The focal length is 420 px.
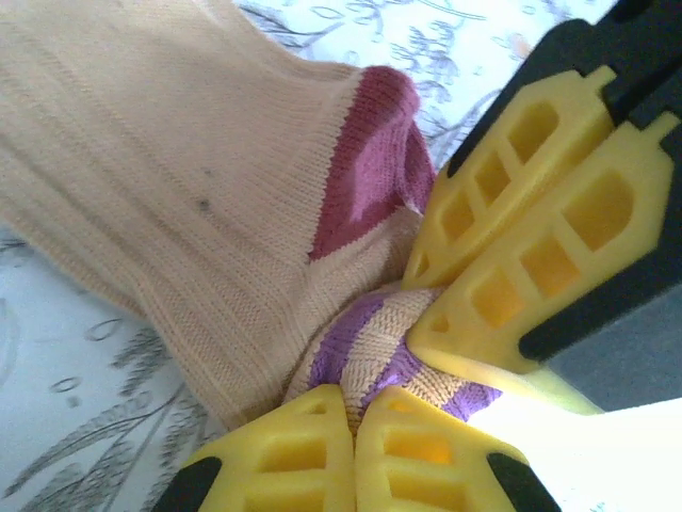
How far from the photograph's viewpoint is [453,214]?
0.096 metres

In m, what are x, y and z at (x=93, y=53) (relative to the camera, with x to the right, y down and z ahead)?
(-0.060, -0.048, 0.098)

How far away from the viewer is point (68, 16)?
3.85 inches

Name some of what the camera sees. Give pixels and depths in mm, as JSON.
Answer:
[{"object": "striped cuff", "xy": [373, 347], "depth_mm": 91}]

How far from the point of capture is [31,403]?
0.278 feet

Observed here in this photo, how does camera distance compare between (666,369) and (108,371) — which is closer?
(666,369)

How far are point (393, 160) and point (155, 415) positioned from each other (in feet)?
0.283

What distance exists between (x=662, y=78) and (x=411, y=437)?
69 mm

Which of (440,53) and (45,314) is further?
(440,53)

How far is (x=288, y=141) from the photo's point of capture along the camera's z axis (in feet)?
0.353

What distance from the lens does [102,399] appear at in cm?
9.1

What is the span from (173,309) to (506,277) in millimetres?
72

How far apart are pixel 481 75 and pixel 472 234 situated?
0.115m

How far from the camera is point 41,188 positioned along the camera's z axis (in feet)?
0.297

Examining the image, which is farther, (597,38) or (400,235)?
(400,235)

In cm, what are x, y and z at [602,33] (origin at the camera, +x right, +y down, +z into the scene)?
(4.4, -3.8, 7.0)

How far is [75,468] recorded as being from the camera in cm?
8.6

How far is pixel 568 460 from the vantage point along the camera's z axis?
0.510 feet
